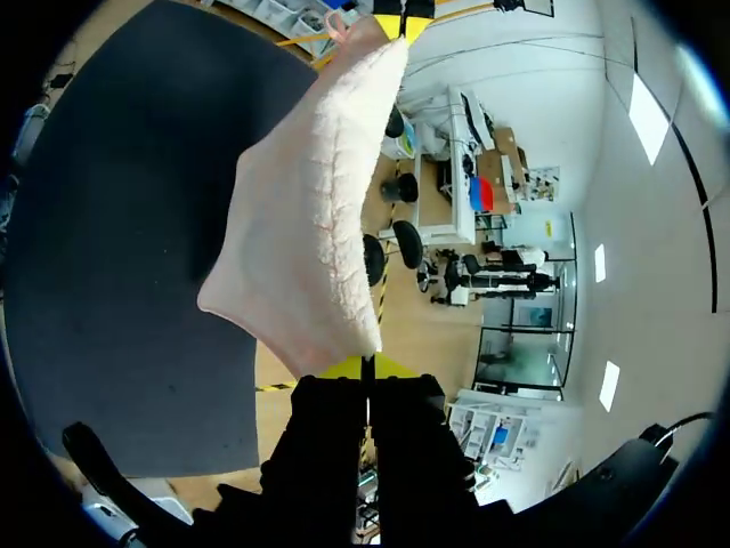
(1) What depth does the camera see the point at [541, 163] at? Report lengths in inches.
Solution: ~91.1 in
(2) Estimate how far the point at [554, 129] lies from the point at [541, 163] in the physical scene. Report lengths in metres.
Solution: ~0.680 m
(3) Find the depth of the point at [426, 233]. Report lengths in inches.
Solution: ~65.3 in
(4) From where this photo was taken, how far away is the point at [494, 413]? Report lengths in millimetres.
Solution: ~2625 mm
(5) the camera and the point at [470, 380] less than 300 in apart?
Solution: yes
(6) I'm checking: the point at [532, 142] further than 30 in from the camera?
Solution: yes
